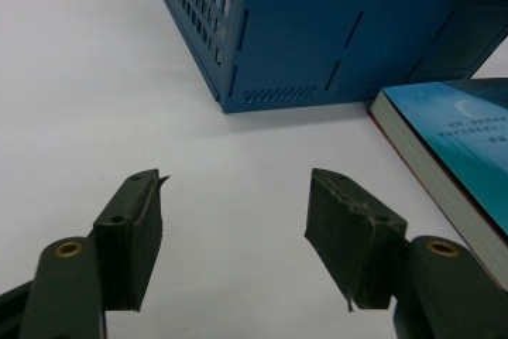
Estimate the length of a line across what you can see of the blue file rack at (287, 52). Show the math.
Physical span ≈ 26.6 cm
Edges: (194, 56), (487, 56)
Apparent span = 487 − 194 = 293 px
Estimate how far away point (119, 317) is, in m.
0.133
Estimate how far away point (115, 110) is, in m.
0.224
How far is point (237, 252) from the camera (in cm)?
16.1
